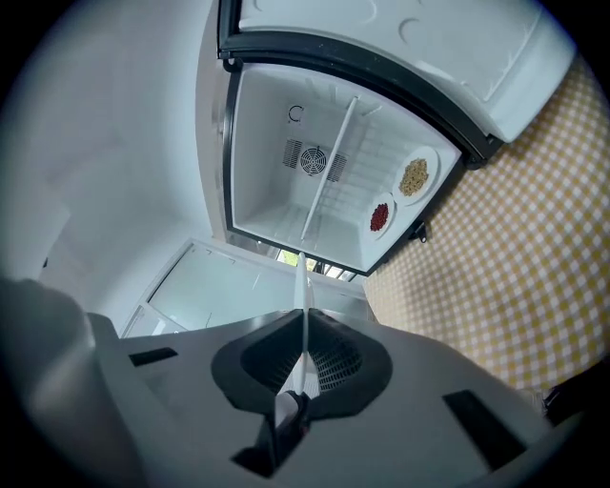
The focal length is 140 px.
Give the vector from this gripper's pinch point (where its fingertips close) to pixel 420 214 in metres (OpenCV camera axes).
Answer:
(0.258, -0.108, 0.160)

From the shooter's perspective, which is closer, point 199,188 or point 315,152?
point 315,152

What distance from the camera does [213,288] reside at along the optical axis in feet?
4.402

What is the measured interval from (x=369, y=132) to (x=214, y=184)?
65.47 inches

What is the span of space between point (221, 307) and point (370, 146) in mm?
1660

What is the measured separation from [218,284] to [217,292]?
88 mm

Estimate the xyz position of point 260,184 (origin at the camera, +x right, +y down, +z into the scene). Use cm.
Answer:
(-14.6, -17.6, 42.9)

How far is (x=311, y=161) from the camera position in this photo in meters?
0.418

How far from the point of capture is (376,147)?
35.9 centimetres

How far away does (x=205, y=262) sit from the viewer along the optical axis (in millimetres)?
1496

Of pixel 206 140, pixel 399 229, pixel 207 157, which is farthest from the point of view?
pixel 207 157

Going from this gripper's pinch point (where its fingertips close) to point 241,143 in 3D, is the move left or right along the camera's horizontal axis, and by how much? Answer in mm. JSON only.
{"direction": "left", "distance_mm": 130}

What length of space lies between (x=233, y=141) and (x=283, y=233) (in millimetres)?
266

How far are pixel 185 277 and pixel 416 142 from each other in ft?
6.684

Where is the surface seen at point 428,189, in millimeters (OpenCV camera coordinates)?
(248, -103, 233)

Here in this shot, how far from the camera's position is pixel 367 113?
29.5 cm

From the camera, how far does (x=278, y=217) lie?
0.460 m

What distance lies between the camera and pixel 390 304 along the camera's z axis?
33.9 centimetres

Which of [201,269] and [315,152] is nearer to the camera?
[315,152]

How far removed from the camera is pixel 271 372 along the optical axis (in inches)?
2.54

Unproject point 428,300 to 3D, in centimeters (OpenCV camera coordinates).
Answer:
(24.8, 12.4, 22.9)

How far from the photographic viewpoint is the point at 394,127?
285 mm

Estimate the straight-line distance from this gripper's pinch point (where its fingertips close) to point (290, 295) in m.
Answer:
1.537

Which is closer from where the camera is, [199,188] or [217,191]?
[199,188]

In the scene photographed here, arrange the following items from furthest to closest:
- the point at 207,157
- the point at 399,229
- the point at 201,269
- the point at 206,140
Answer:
the point at 201,269 → the point at 207,157 → the point at 206,140 → the point at 399,229

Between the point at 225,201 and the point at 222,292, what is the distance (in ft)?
4.517

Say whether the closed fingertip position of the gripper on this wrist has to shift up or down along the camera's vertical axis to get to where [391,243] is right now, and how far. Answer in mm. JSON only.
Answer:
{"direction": "up", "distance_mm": 44}
